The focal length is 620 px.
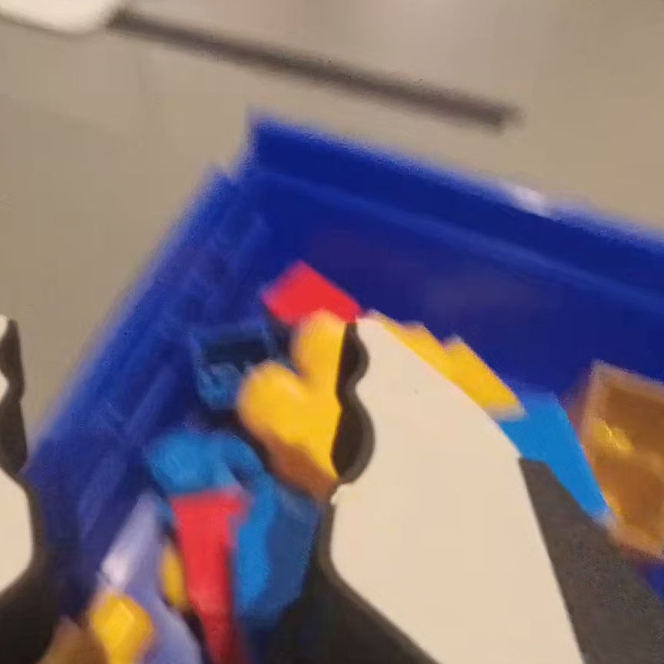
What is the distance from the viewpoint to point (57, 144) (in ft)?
1.281

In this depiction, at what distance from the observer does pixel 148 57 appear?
44.4cm

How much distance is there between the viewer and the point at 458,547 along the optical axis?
0.080 meters

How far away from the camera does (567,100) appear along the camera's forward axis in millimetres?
458

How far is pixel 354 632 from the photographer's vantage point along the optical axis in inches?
2.75

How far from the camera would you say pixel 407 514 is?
0.273 feet

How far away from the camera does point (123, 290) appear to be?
0.338 meters

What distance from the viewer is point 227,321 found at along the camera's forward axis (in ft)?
0.981
